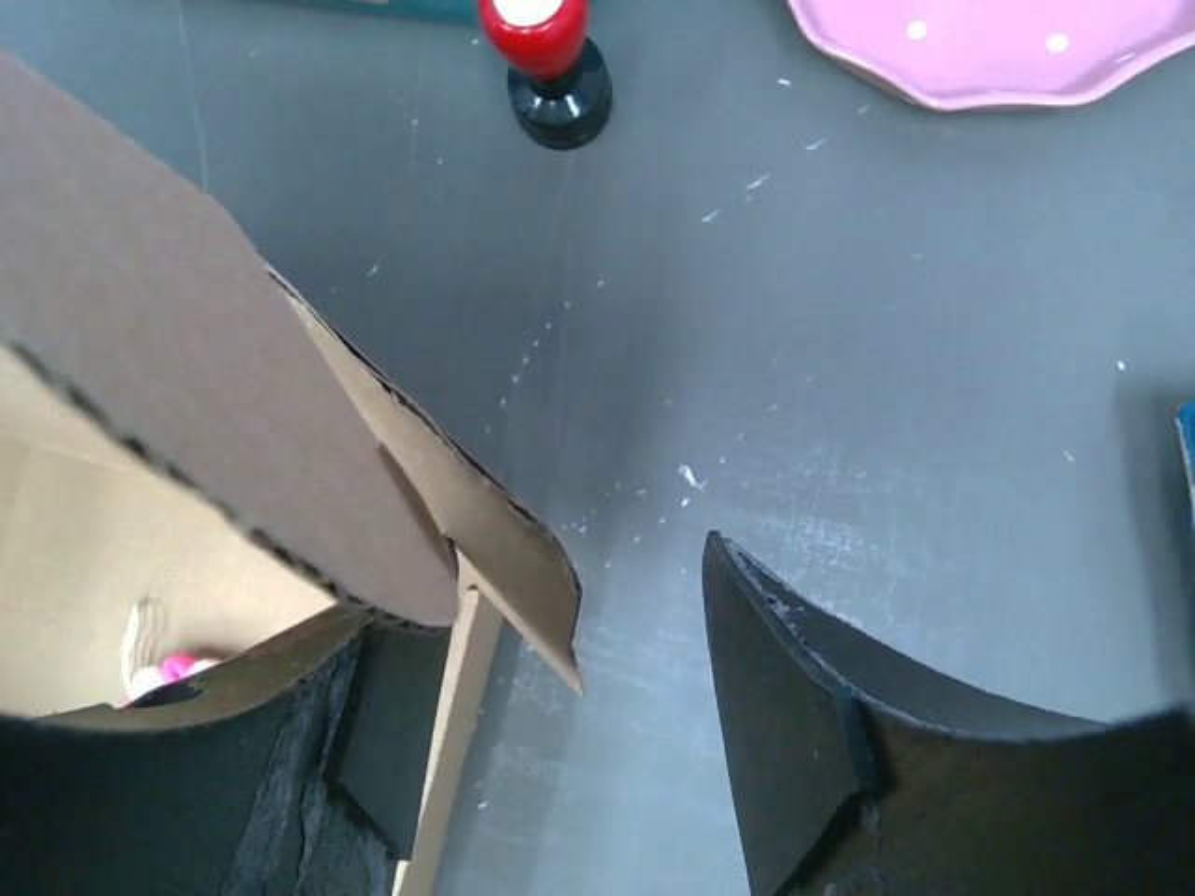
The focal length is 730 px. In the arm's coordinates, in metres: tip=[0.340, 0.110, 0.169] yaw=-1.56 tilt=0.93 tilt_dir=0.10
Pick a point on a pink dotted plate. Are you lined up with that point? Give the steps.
Pink dotted plate: at (947, 55)
Spot straight below the gripper: (628, 524)
Gap right in the picture ≈ 0.124 m
Gap up in the picture ≈ 0.182 m
Picture right, in the arm's axes = (cos(yaw), sin(yaw)) = (cos(-1.56), sin(-1.56)) = (0.011, -1.000)
Picture up, in the arm's axes = (-sin(yaw), cos(yaw)) = (1.000, 0.011)
Move = gap right × picture right + gap up × picture up = 0.124 × (0.011, -1.000) + 0.182 × (1.000, 0.011) = (0.183, -0.122) m
Goal = tip + move = (0.340, 0.110) + (0.183, -0.122) = (0.523, -0.012) m
Distance to move = √(0.183² + (-0.122)²) = 0.220 m
Lined up (within 0.02 m)? 0.220 ≥ 0.02, so no
